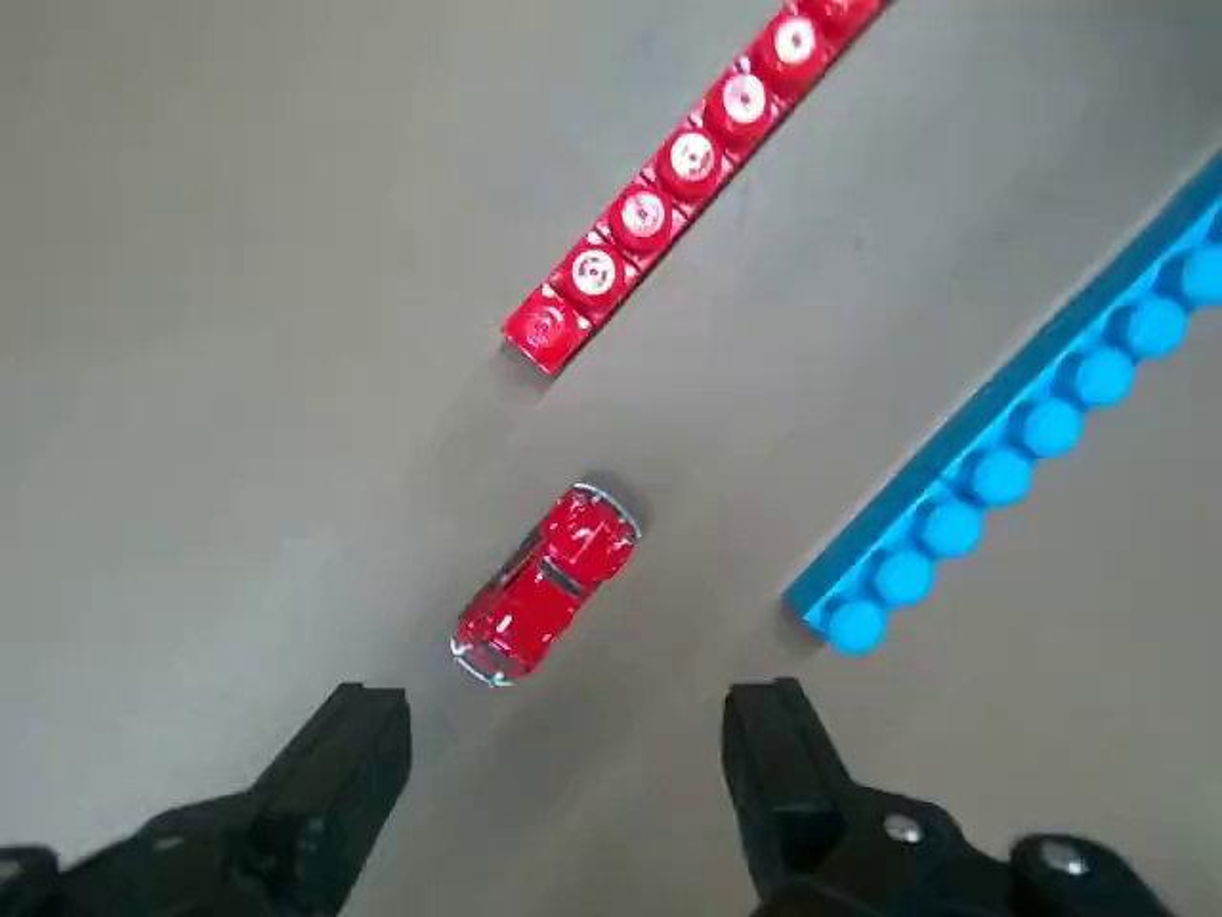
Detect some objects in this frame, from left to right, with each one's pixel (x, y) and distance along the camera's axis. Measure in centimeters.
red toy car: [510, 625]; 35.8 cm
red toy brick: [545, 327]; 32.4 cm
red toy brick: [594, 276]; 31.9 cm
red toy brick: [642, 220]; 31.7 cm
red toy brick: [692, 163]; 31.4 cm
red toy brick: [739, 109]; 30.8 cm
red toy brick: [793, 50]; 30.5 cm
blue toy brick: [1087, 358]; 33.3 cm

